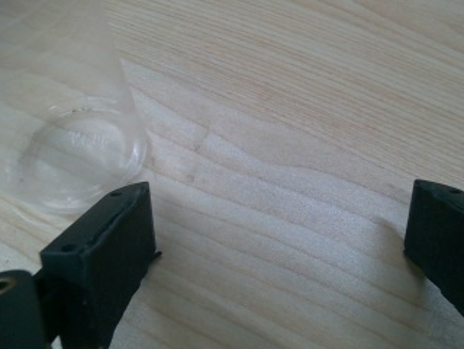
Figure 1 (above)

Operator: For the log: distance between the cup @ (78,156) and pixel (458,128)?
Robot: 0.15 m
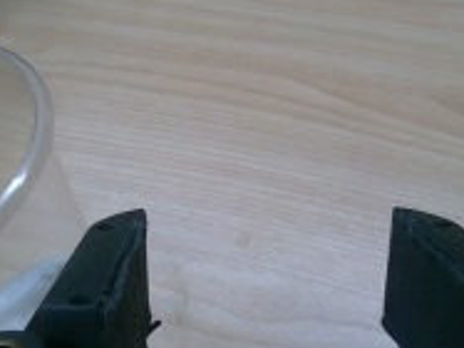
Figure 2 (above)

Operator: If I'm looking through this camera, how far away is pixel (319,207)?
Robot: 0.20 m
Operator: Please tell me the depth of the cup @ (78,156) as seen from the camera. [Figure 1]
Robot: 0.12 m
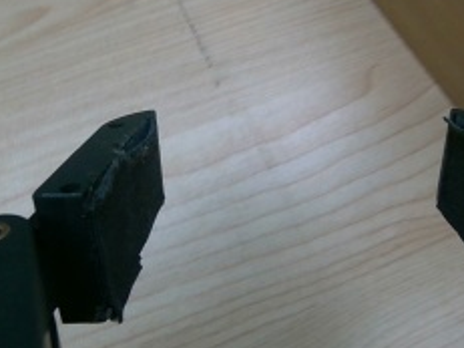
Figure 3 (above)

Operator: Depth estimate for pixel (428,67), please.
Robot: 0.19 m
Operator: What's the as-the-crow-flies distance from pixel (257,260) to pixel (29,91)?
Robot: 0.13 m
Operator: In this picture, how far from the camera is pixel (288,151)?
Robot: 0.18 m
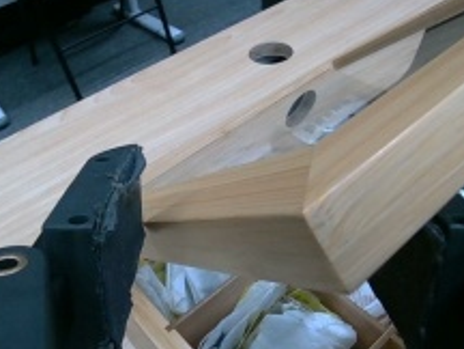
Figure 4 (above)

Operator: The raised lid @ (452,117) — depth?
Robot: 0.08 m
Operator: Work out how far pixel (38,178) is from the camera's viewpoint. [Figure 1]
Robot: 0.12 m
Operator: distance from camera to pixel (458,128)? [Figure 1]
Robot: 0.12 m
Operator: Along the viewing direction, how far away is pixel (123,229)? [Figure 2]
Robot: 0.09 m
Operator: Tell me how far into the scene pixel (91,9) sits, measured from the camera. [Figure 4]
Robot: 2.30 m
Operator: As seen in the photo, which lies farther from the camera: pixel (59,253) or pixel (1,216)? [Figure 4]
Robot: pixel (1,216)
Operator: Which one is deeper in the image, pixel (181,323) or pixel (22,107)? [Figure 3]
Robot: pixel (22,107)
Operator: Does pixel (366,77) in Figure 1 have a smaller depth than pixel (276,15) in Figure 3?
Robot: yes
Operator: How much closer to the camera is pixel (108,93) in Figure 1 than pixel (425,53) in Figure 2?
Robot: 0.11 m
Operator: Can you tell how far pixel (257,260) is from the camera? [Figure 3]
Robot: 0.16 m
